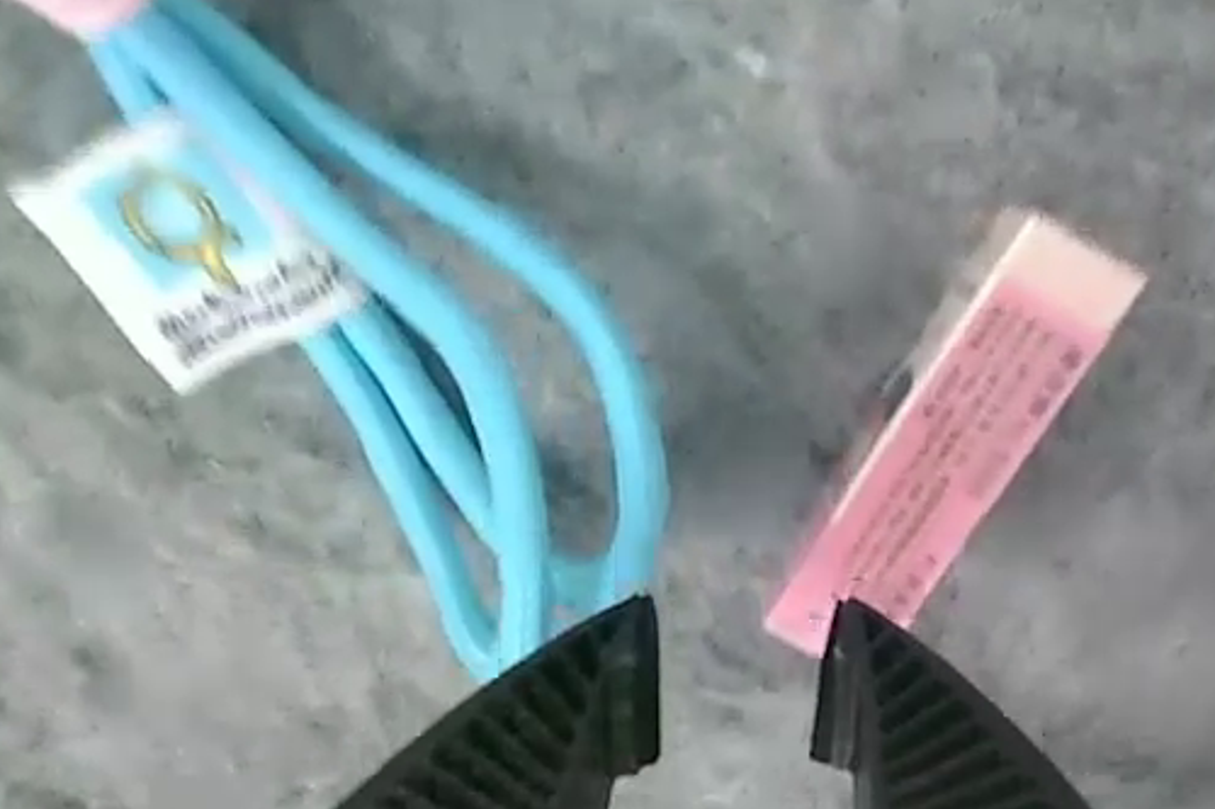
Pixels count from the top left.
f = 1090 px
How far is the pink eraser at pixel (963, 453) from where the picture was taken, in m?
0.133 meters

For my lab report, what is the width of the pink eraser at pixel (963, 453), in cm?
1.7 centimeters

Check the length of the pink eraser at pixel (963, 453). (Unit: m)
0.061 meters

